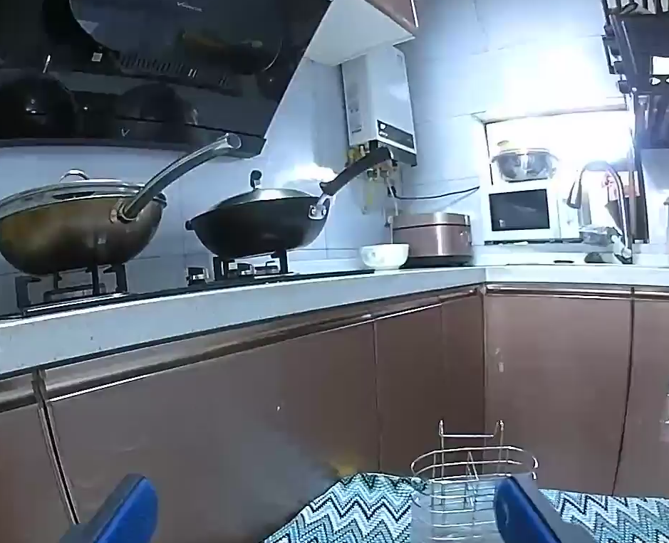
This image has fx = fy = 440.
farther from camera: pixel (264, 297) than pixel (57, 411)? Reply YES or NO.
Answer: YES
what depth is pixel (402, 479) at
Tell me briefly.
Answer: I'd estimate 0.664m.
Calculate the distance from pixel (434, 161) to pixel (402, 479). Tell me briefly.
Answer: Roughly 1.568m.
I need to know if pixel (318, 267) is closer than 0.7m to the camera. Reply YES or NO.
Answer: NO
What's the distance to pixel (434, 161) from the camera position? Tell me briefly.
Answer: About 1.931m from the camera.
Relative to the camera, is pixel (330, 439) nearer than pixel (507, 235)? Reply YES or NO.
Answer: YES
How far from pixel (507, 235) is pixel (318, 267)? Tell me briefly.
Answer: That's roughly 0.811m.
